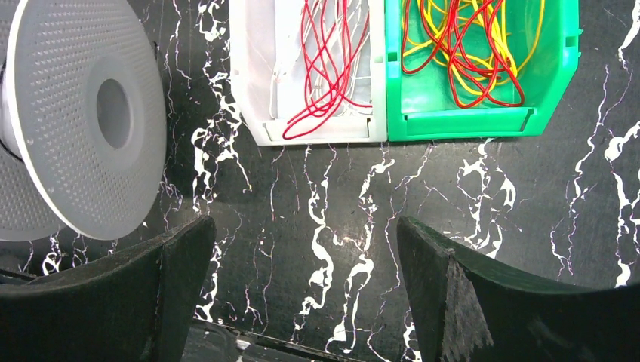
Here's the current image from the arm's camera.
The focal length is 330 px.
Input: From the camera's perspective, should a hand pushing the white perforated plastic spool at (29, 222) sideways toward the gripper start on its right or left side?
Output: left
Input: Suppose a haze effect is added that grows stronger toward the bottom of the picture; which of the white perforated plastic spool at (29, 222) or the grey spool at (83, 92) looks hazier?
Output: the white perforated plastic spool
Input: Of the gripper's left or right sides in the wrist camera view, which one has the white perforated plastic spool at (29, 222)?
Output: left
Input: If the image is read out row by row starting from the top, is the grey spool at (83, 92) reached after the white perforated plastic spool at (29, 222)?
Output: no
